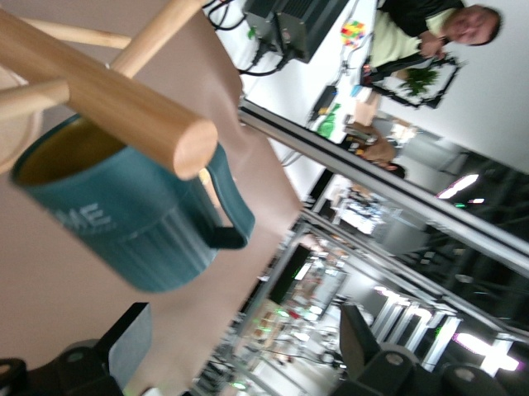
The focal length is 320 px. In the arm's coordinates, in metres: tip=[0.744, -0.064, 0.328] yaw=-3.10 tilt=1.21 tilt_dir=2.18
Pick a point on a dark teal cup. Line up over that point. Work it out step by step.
Dark teal cup: pixel (150, 222)
Where the gripper would land: (167, 266)
Gap right in the image ≈ 0.007 m (measured parallel to the ground, though from here the point appears left of the landing spot)
Gap up in the image ≈ 0.034 m
Image right, in the arm's axes = (cos(yaw), sin(yaw)) = (cos(-3.10), sin(-3.10)) = (-0.999, -0.042)
Image up, in the arm's axes = (-sin(yaw), cos(yaw)) = (0.042, -0.999)
Move = gap right × image right + gap up × image up = 0.007 × (-0.999, -0.042) + 0.034 × (0.042, -0.999) = (-0.006, -0.034) m
Target = tip + move = (0.744, -0.064) + (-0.006, -0.034) = (0.738, -0.098) m
Distance to move = √((-0.006)² + (-0.034)²) = 0.035 m
Lined up already (within 0.02 m)? 0.035 ≥ 0.02, so no
